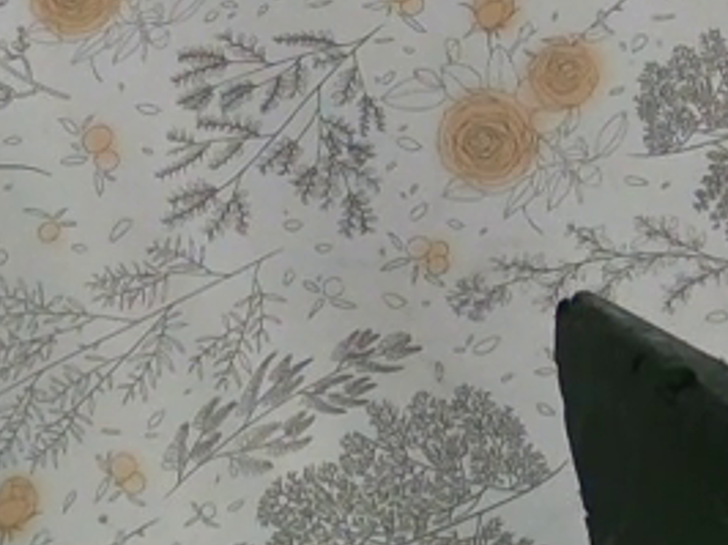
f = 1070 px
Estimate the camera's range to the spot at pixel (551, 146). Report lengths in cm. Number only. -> 43.0
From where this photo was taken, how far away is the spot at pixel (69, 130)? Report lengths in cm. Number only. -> 42.7
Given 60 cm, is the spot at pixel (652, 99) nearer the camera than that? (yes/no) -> yes
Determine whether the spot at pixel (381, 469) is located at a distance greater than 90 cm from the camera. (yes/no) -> no
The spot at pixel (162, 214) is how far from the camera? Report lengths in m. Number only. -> 0.424
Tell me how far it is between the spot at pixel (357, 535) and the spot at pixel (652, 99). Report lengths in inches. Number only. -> 8.1
